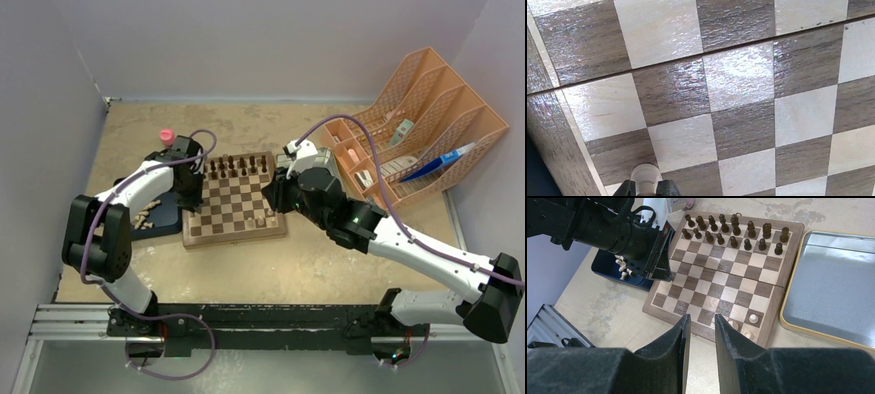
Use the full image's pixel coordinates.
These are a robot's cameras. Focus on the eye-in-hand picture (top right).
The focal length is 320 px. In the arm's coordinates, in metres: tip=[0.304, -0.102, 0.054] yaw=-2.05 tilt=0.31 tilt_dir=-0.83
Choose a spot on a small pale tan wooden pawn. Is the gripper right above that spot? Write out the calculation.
Small pale tan wooden pawn: pixel (646, 178)
Spot straight below the gripper: (649, 166)
Error right in the image ~ -0.002 m
Error up in the image ~ -0.002 m
Image right, in the arm's axes = (cos(yaw), sin(yaw)) = (cos(-2.05), sin(-2.05)) = (-0.461, -0.887)
Image up, in the arm's axes = (-sin(yaw), cos(yaw)) = (0.887, -0.461)
Move = error right * image right + error up * image up = -0.002 * (-0.461, -0.887) + (-0.002) * (0.887, -0.461) = (-0.001, 0.003) m
Target = tip + move = (0.304, -0.102) + (-0.001, 0.003) = (0.303, -0.099) m
Distance to move = sqrt((-0.001)**2 + 0.003**2) = 0.003 m
Lined up (within 0.02 m)? 0.003 < 0.02, so yes
